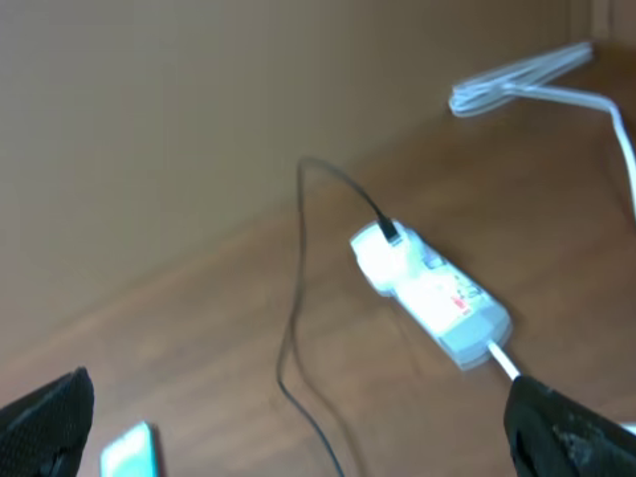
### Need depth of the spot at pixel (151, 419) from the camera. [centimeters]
50.6 centimeters

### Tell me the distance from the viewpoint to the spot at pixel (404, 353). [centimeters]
43.5 centimeters

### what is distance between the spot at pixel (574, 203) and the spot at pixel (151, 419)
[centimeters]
54.5 centimeters

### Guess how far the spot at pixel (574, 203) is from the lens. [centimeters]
48.1 centimeters

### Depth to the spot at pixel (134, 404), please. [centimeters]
53.5 centimeters

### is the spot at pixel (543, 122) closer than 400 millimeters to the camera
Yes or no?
no

